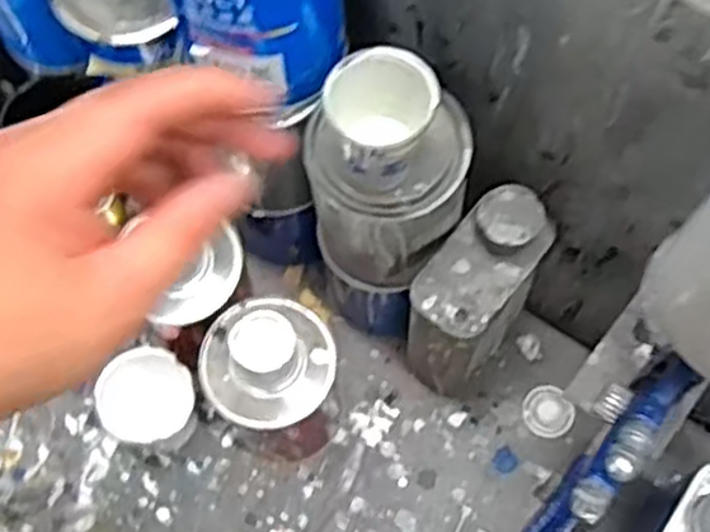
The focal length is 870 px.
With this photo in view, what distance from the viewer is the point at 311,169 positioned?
574mm

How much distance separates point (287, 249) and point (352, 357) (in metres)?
0.11

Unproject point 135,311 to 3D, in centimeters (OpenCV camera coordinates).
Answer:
(-7.4, 1.6, 29.4)

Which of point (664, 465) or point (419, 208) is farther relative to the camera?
point (664, 465)

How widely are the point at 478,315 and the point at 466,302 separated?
12 mm

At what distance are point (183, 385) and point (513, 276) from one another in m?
0.28

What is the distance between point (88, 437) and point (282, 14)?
0.44 meters

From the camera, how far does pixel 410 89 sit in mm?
523

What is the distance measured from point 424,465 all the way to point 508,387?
0.334ft

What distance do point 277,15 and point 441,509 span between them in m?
0.43

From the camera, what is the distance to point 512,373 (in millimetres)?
767

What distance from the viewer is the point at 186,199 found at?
297mm

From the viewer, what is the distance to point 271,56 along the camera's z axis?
521 mm

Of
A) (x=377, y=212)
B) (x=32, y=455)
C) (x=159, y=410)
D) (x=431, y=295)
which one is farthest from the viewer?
(x=32, y=455)

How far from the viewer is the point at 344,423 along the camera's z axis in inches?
29.71

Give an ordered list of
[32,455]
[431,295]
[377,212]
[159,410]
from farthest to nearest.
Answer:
[32,455] → [159,410] → [431,295] → [377,212]

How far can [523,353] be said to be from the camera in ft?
2.53

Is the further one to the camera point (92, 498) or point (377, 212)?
point (92, 498)

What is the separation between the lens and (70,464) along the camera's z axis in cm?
75.4

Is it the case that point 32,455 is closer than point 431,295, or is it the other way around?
point 431,295

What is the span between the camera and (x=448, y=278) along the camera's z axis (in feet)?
2.03

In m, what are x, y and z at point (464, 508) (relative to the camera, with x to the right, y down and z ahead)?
(0.093, 0.205, 0.726)

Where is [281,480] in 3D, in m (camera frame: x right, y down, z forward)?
(-0.063, 0.183, 0.736)
